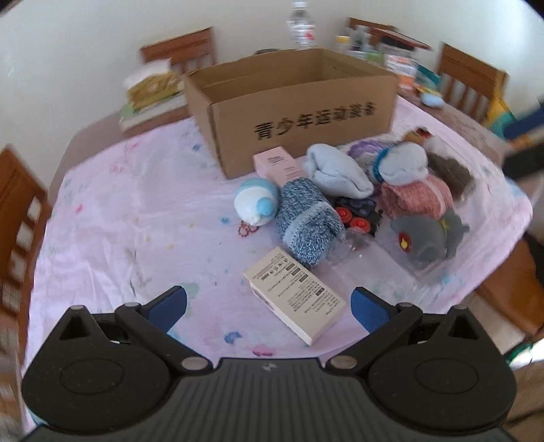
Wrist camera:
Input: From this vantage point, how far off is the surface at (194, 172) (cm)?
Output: 33.8 cm.
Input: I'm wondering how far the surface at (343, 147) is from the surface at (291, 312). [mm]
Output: 266 mm.
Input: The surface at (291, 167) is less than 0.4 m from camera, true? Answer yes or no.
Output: Yes.
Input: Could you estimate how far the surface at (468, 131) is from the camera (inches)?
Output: 15.2 in.
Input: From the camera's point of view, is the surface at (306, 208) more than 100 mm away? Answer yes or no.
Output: Yes.
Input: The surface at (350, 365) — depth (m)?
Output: 0.058 m.
